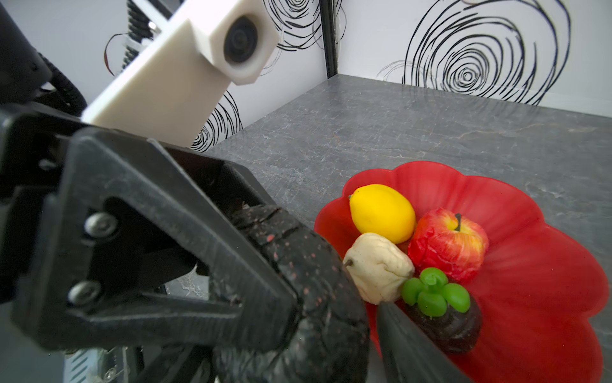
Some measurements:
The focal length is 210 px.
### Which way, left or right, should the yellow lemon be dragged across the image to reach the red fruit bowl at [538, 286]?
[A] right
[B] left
A

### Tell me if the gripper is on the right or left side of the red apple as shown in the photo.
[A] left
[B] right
A

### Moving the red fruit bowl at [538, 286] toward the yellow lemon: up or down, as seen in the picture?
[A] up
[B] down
A

